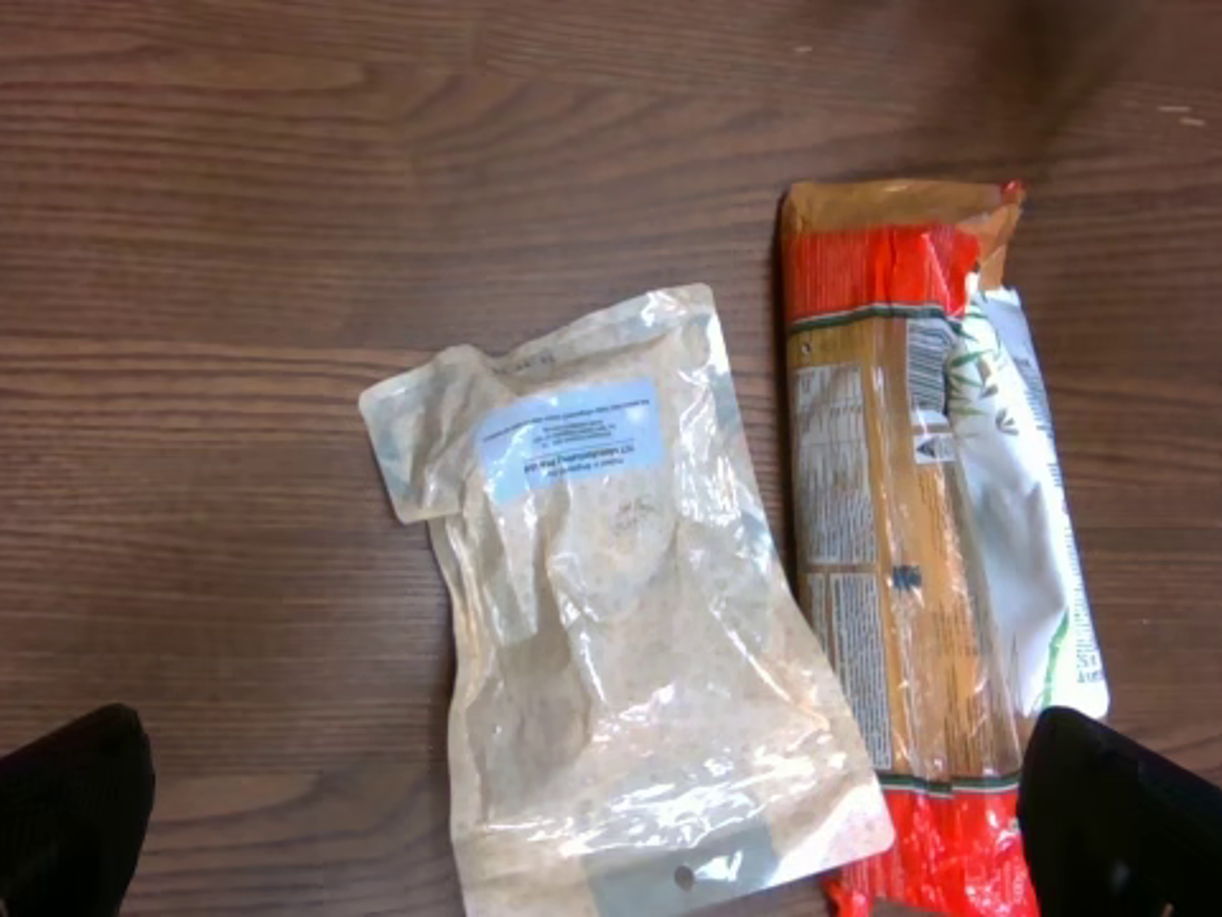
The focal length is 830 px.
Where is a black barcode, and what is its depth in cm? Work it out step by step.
Location: (927, 329)
Endpoints: (930, 319), (930, 411)
Size in the image = 411 - 319 = 92 px
Real size ≈ 3.5 cm
Depth = focal length · real size / size in the image = 830 · 3.5 / 92 = 31.6 cm
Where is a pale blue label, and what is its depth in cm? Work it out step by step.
Location: (571, 434)
Endpoints: (479, 458), (657, 415)
Size in the image = √((657 - 479)² + (458 - 415)²) = 183 px
Real size ≈ 7.3 cm
Depth = focal length · real size / size in the image = 830 · 7.3 / 183 = 33.1 cm
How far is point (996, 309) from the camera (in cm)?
35.0
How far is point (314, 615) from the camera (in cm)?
31.4
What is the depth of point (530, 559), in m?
0.30
